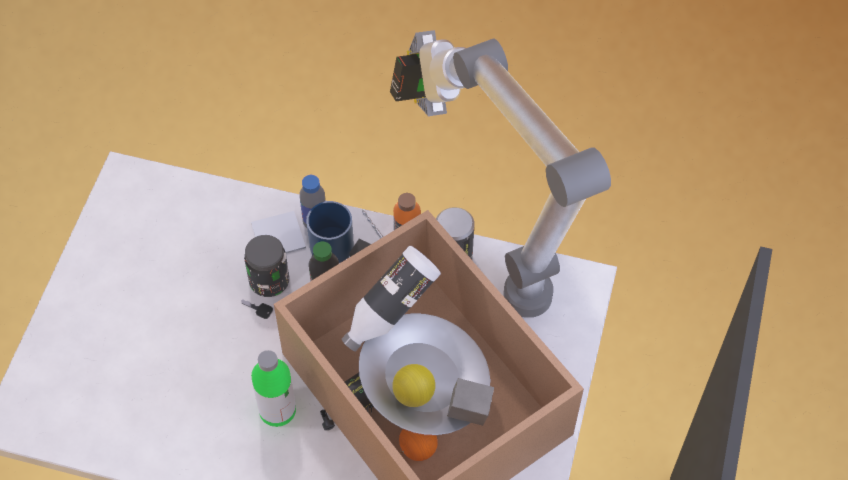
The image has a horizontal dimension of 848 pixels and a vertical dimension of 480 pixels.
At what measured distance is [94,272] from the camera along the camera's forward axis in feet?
8.05

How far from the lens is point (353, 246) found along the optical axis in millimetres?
2476

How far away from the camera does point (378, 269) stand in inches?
92.03

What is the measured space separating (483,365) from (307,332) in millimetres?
300

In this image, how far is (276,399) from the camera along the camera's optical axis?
7.275 feet

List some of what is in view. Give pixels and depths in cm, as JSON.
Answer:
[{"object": "mug", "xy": [331, 228], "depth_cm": 249.8}]

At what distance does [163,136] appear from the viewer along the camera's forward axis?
363.0cm

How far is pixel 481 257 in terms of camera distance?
2472mm

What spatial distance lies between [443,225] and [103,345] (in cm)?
60.4

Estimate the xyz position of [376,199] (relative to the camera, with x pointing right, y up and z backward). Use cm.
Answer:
(-11.8, 10.1, -353.0)

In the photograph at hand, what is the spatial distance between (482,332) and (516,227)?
3.739 feet

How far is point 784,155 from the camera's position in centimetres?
360.5

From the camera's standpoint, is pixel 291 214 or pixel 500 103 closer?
pixel 500 103

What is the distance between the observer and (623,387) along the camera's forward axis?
10.696 ft

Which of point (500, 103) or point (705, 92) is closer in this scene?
point (500, 103)

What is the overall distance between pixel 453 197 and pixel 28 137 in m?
1.10

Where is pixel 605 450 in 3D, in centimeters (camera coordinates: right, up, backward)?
(40.6, -47.1, -317.8)

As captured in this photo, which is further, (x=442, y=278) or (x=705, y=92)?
(x=705, y=92)
